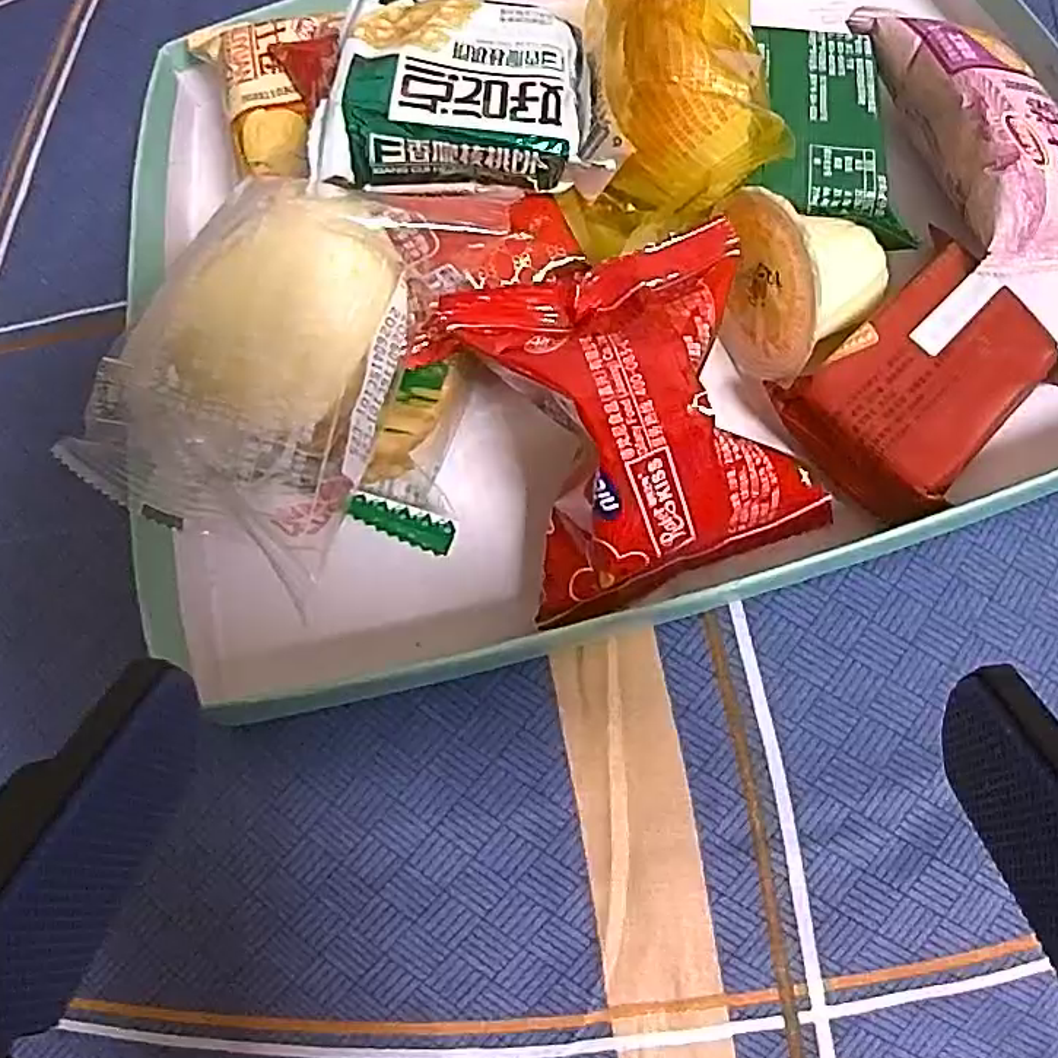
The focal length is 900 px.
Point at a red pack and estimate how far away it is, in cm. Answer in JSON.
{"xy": [653, 428], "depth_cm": 17.5}
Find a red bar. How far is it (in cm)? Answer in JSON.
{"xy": [915, 384], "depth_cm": 20.0}
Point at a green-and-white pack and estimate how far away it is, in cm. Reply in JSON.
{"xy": [470, 107], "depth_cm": 20.8}
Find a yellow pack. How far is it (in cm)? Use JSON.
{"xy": [674, 78], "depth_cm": 21.0}
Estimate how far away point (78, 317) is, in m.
0.27
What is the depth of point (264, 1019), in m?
0.17
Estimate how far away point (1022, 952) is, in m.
0.16
